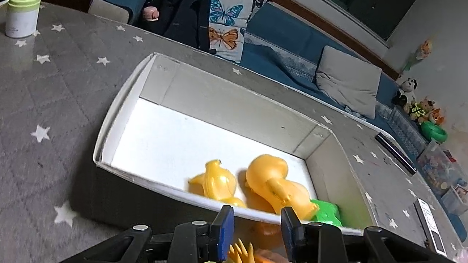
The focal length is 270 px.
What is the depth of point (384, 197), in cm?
48.7
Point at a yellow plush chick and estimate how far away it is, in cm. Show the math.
Pixel: (267, 171)
Edge pixels: (253, 160), (312, 217)
Span in pixels = √((312 − 253)² + (217 − 160)²) = 82 px
Actual span ≈ 9.1 cm
Depth = focal length × actual span ÷ span in pixels = 270 × 9.1 ÷ 82 = 30.0 cm
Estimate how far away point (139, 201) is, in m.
0.169
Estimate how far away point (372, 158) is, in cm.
60.2
